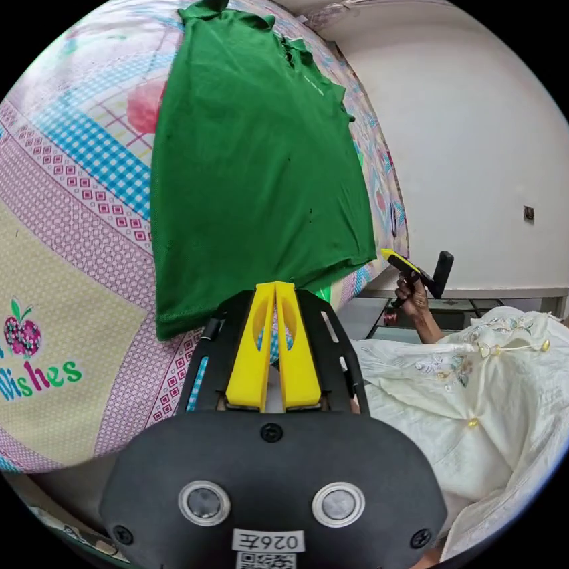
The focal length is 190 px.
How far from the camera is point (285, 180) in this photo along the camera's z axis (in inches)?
9.52

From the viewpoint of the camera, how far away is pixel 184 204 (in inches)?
5.55

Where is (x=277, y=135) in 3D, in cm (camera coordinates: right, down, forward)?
(-0.8, -22.1, 22.8)

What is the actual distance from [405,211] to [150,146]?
4.844 ft

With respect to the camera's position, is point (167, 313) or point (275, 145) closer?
point (167, 313)

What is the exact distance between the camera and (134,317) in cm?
11.3

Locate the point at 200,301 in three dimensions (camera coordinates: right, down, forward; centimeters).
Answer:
(-7.3, 1.5, 15.3)

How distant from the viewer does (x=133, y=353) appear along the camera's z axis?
4.34 inches

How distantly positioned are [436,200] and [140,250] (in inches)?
59.50

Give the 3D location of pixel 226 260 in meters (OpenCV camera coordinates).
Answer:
(-0.056, -0.023, 0.177)

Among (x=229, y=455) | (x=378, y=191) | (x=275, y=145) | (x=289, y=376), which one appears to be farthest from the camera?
(x=378, y=191)

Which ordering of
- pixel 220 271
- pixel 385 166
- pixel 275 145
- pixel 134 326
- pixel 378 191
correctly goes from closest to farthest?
pixel 134 326 → pixel 220 271 → pixel 275 145 → pixel 378 191 → pixel 385 166

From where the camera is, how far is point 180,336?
14.4 centimetres

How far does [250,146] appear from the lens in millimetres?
193

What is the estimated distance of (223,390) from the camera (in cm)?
6.2

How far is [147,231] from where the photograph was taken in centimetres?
11.9

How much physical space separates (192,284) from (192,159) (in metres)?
0.12

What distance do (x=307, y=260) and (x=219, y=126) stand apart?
8.39 inches

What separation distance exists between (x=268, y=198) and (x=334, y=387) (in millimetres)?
213

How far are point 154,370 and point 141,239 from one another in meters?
0.11

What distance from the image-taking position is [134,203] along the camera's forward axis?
10.9cm

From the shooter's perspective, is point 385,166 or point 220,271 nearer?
point 220,271

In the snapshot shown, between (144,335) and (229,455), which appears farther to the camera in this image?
(144,335)
